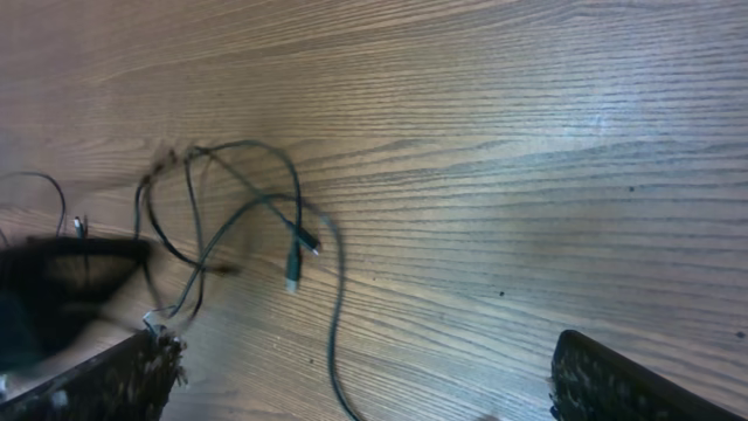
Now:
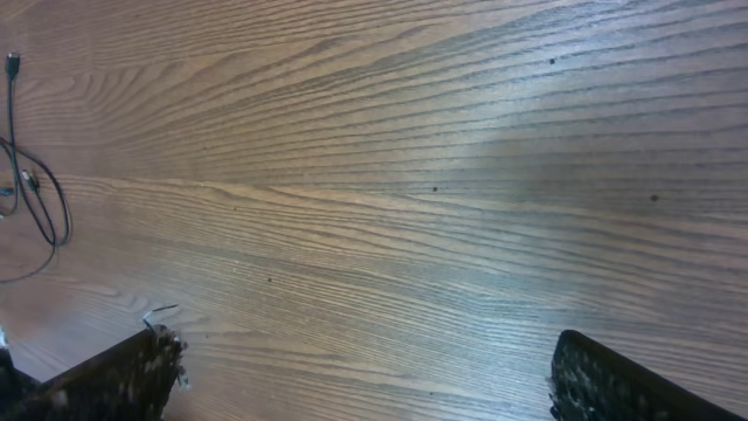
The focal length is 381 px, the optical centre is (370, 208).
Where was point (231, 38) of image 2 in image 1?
[309, 125]
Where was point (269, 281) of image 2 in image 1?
[310, 362]
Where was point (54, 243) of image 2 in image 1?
hidden
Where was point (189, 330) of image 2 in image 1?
[213, 402]
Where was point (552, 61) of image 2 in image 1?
[631, 188]
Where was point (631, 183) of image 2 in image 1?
[715, 315]
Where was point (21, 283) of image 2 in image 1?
hidden
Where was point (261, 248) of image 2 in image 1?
[307, 327]
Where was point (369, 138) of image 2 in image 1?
[438, 236]
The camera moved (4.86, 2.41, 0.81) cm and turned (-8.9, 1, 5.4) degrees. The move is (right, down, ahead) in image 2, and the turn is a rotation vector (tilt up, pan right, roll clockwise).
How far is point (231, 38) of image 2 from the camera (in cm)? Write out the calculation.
Match in image 1: (309, 125)
Lens distortion: small
With the camera's turn undone = (309, 125) rotated by (8.9, -1, -5.4) degrees = (288, 67)
Shift in x = 288 - 231 = 57 px
Pixels from centre = 288 - 370 = -82 px
Depth = (focal length * move right - pixels from centre * move ahead) / shift = (381 * 4.86 - (-82) * 0.81) / 57 = (1851.66 - (-66.42)) / 57 = 1918.08 / 57 = 33.7 cm
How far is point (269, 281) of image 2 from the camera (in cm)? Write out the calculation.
Match in image 1: (310, 362)
Lens distortion: small
With the camera's turn undone = (310, 362) rotated by (8.9, -1, -5.4) degrees = (318, 302)
Shift in x = 318 - 269 = 49 px
Pixels from centre = 318 - 370 = -52 px
Depth = (focal length * move right - pixels from centre * move ahead) / shift = (381 * 4.86 - (-52) * 0.81) / 49 = (1851.66 - (-42.12)) / 49 = 1893.78 / 49 = 38.6 cm
